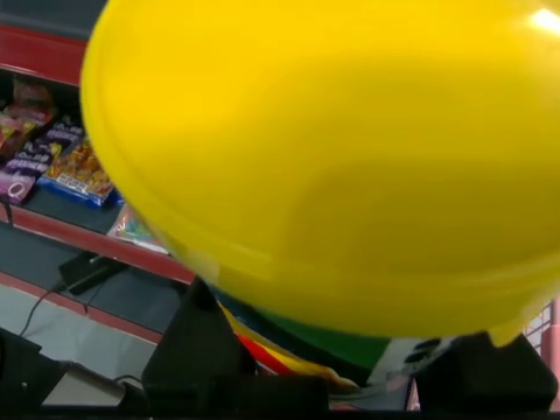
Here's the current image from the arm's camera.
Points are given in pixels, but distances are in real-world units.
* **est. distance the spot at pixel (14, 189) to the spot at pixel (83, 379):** 0.663 meters
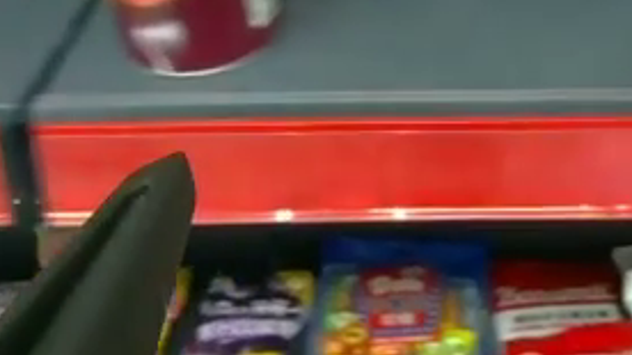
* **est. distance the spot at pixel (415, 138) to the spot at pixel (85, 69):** 0.140 meters
